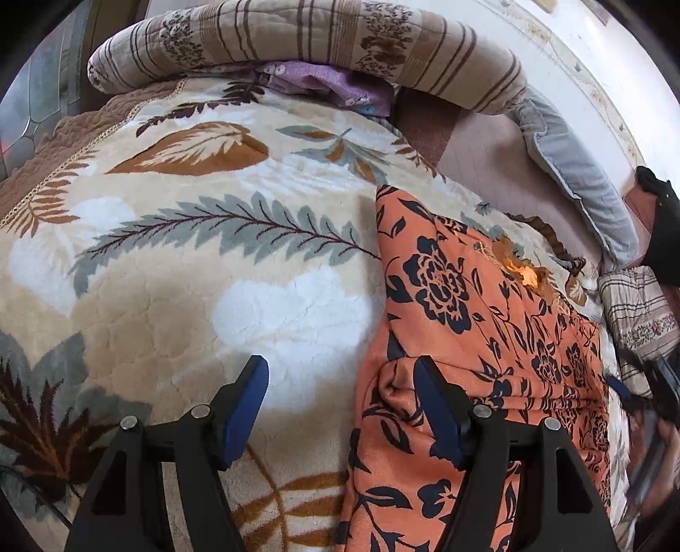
Input: Say whether the point at (213, 268) is located less than 6 centimetres from the camera that shot this.
A. Yes B. No
Output: B. No
Input: Say whether the point at (509, 267) is located less than 70 centimetres from the camera that shot this.
A. No B. Yes
Output: B. Yes
Input: Say whether the point at (442, 111) is located less than 70 centimetres from the camera that shot this.
A. No B. Yes
Output: B. Yes
Input: Say whether the point at (342, 110) is located less than 14 centimetres from the camera that shot this.
A. Yes B. No
Output: B. No
